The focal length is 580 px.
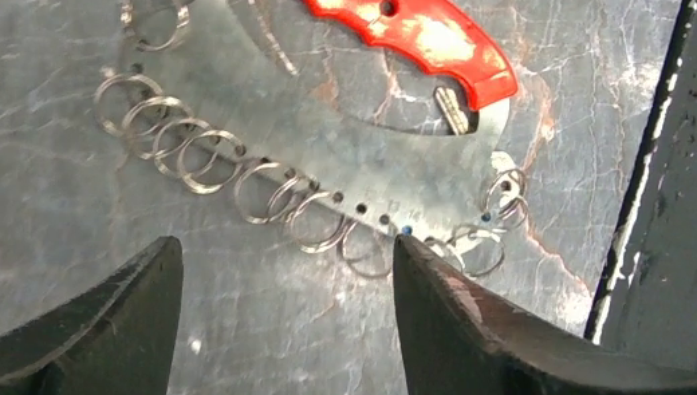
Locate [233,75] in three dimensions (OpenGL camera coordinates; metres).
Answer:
(-0.042, 0.044, -0.204)

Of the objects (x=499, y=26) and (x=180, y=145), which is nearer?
(x=180, y=145)

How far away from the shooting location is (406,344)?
13.5cm

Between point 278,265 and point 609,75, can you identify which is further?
point 609,75

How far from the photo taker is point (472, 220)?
237mm

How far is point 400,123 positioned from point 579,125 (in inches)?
2.98

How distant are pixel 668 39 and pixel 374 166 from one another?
13.3cm

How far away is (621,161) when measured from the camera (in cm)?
24.9

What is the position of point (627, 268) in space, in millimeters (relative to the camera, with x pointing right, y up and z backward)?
(117, -30, -258)

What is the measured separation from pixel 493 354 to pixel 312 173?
0.471ft

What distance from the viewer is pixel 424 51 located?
0.21m

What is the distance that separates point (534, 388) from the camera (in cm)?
6.6

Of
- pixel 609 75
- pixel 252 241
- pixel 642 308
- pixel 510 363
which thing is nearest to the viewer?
pixel 510 363

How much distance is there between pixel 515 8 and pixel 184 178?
0.14 m

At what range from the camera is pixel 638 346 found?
265 mm

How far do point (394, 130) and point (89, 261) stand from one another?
123 millimetres

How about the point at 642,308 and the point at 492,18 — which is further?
the point at 642,308

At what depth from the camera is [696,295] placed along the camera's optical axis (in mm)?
267

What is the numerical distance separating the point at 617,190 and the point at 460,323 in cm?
18.4

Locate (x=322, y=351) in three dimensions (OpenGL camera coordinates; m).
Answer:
(-0.011, -0.060, -0.230)

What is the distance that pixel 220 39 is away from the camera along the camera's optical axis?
0.20 meters

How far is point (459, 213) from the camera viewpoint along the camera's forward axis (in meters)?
0.23

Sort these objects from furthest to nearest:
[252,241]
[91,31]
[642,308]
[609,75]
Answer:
[642,308], [609,75], [252,241], [91,31]
